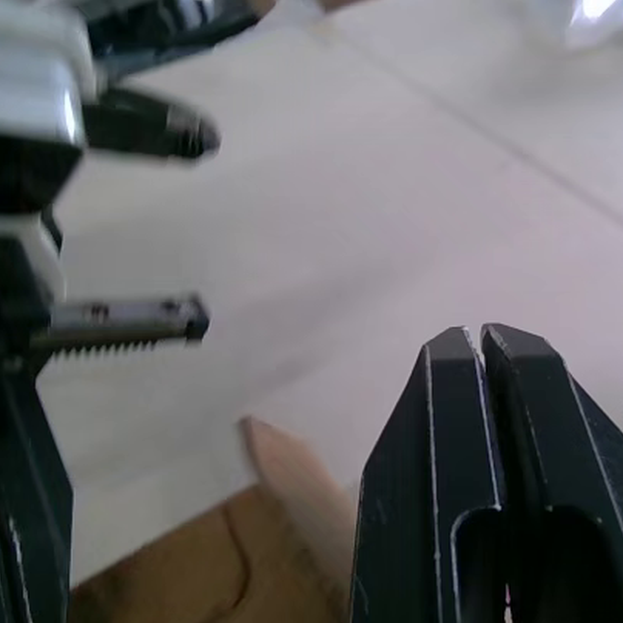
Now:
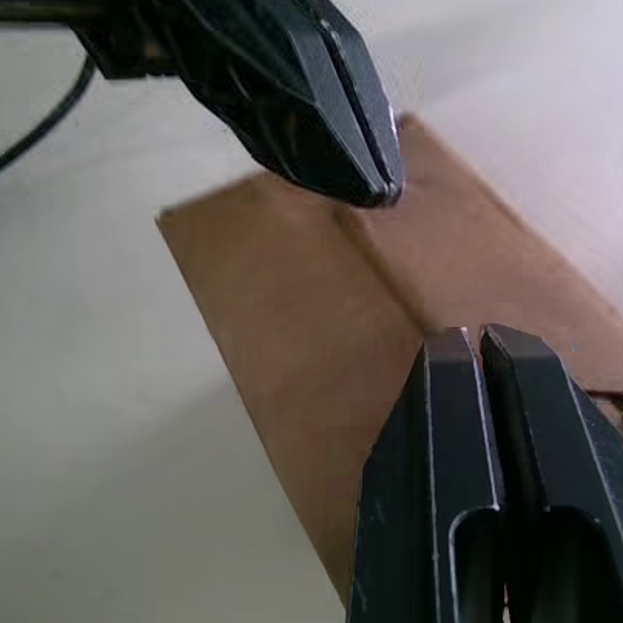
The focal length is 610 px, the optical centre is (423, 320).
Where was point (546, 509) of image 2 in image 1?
on the gripper
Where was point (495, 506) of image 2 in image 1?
on the gripper
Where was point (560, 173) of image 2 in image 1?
hidden
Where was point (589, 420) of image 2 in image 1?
on the gripper
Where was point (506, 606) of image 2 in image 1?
on the gripper
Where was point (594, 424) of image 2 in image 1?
on the gripper
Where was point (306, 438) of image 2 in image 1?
out of view
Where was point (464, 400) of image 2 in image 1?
on the gripper
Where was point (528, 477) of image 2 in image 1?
on the gripper
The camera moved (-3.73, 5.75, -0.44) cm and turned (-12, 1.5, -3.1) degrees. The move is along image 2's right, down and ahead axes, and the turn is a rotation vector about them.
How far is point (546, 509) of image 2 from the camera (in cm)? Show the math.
Same point in image 1: it moves with the camera, so can't triangulate
Estimated depth: about 6.1 cm
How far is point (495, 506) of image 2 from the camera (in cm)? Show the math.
Same point in image 1: it moves with the camera, so can't triangulate
Estimated depth: about 6.1 cm
